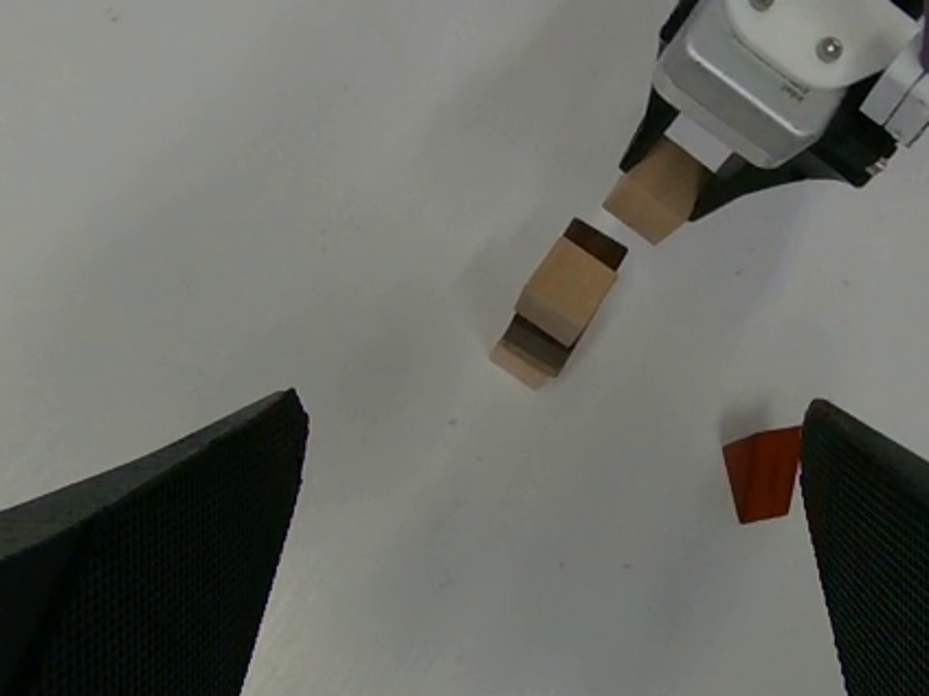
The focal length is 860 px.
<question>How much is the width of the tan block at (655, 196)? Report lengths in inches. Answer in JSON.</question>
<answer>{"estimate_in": 1.5}</answer>
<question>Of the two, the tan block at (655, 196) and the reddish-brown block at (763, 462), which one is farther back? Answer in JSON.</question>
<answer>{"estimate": "reddish-brown block"}</answer>
